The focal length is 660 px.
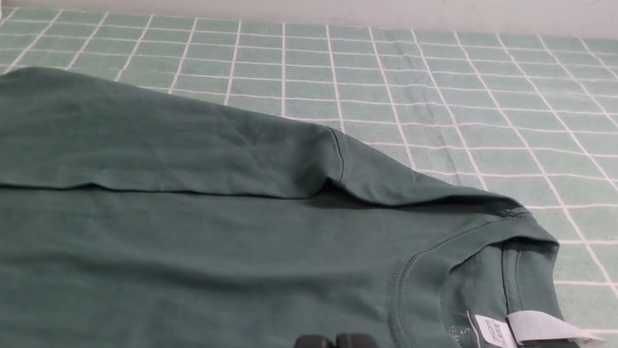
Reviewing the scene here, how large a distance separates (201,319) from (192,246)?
6.2 cm

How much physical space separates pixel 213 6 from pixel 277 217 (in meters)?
0.409

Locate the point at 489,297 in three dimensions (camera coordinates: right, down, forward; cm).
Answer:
(9.7, 6.6, 35.1)

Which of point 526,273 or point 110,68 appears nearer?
point 526,273

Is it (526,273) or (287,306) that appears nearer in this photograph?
(287,306)

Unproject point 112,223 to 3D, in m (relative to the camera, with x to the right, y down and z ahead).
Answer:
(-0.117, 0.030, 0.395)

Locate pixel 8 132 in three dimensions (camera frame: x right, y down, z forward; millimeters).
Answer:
(-214, -30, 477)

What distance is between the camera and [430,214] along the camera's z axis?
42.4cm

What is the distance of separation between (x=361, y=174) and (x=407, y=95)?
0.610ft

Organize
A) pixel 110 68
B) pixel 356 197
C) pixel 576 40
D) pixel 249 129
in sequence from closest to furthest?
pixel 356 197 < pixel 249 129 < pixel 110 68 < pixel 576 40

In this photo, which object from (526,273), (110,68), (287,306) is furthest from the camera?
(110,68)

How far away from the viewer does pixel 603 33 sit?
780 mm

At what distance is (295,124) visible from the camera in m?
0.489

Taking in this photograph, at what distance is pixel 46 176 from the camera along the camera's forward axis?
0.432 metres

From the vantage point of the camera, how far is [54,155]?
45.6 centimetres

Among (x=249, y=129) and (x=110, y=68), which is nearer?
(x=249, y=129)

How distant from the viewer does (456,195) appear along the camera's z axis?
429 mm

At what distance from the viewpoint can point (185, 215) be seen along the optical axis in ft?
1.336

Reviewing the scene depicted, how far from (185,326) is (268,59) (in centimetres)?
37.9

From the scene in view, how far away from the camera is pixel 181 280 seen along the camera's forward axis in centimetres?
35.3

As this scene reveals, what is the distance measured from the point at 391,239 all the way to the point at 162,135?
0.189 meters

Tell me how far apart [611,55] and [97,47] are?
1.782 ft

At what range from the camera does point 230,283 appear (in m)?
0.354
